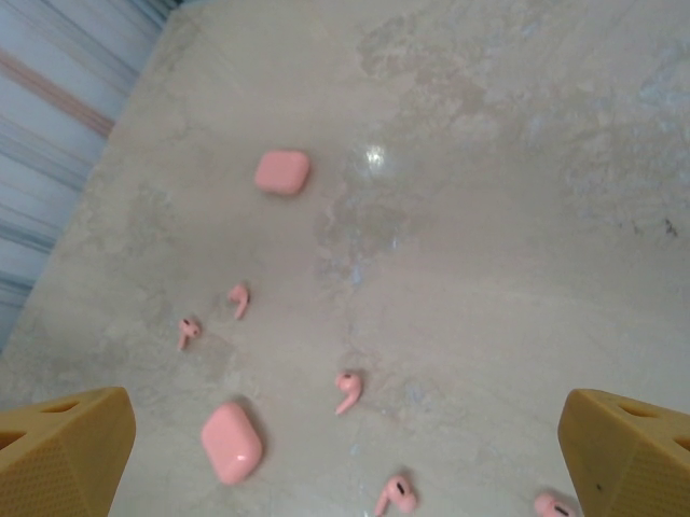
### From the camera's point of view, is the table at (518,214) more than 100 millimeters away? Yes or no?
Yes

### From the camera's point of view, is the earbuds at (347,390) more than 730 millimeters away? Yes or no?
No

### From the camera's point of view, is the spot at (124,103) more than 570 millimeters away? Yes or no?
Yes

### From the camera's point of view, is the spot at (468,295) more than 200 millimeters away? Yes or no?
Yes

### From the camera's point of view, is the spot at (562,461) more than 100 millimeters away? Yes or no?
Yes

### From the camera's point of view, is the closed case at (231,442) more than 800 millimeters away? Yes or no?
No

